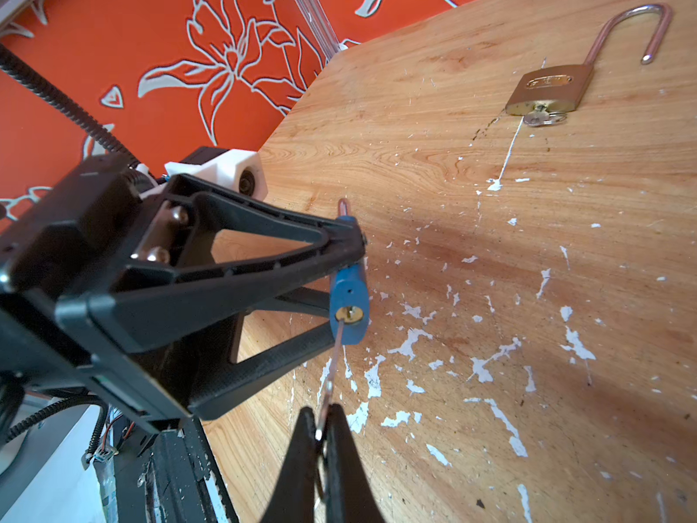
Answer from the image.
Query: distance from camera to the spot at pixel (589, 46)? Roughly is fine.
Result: In camera coordinates, the spot at pixel (589, 46) has a depth of 0.31 meters.
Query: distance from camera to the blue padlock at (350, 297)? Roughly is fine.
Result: In camera coordinates, the blue padlock at (350, 297) has a depth of 0.11 meters.
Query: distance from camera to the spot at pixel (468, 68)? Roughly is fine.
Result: In camera coordinates, the spot at pixel (468, 68) has a depth of 0.40 meters.
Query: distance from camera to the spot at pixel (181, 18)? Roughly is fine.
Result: In camera coordinates, the spot at pixel (181, 18) has a depth of 0.56 meters.
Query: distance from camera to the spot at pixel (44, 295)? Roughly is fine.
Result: In camera coordinates, the spot at pixel (44, 295) has a depth of 0.07 meters.
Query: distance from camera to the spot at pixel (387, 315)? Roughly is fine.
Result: In camera coordinates, the spot at pixel (387, 315) has a depth of 0.27 meters.
